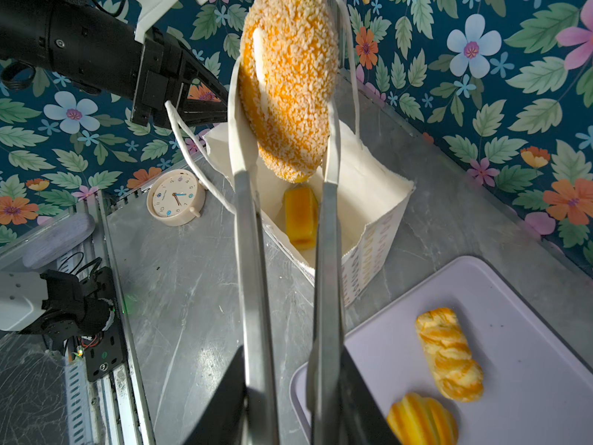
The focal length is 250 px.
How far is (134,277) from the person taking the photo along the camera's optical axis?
1.739 feet

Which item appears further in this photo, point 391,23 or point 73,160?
point 73,160

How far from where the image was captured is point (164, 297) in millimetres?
502

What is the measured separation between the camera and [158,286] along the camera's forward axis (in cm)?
51.5

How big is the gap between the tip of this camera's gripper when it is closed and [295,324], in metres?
0.369

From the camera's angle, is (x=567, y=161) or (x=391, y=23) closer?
(x=567, y=161)

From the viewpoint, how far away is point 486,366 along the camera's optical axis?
15.05 inches

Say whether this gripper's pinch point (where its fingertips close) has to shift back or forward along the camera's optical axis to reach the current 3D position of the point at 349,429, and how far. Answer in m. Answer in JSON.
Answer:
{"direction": "back", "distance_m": 0.037}

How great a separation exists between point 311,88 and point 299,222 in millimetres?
309

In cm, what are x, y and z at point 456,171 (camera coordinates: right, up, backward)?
(32.7, 9.9, -51.9)

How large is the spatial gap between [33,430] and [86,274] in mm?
253

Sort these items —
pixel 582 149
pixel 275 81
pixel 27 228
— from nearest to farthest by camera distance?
pixel 275 81 → pixel 582 149 → pixel 27 228

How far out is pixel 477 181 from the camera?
0.517 m

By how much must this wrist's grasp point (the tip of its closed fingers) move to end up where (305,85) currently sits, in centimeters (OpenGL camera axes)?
(0.8, 10.7, -1.8)

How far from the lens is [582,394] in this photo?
354 millimetres

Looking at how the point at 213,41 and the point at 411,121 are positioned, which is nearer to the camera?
the point at 213,41

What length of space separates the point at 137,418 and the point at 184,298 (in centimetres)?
19.1

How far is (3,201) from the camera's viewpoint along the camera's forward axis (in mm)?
546

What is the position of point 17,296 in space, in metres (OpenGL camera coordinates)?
(-0.385, -0.096, -0.338)

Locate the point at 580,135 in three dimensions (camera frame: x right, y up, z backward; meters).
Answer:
(0.383, 0.110, -0.342)

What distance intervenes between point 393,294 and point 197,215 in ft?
1.400

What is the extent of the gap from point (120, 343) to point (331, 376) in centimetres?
55.2

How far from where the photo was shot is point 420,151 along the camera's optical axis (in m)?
0.548

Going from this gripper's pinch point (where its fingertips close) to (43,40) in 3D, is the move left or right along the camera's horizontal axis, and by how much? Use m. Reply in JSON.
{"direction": "left", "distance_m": 0.180}

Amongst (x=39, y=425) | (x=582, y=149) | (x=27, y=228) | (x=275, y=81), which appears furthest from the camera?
(x=27, y=228)

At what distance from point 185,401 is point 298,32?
1.691 feet

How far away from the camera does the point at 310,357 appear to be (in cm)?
7.0
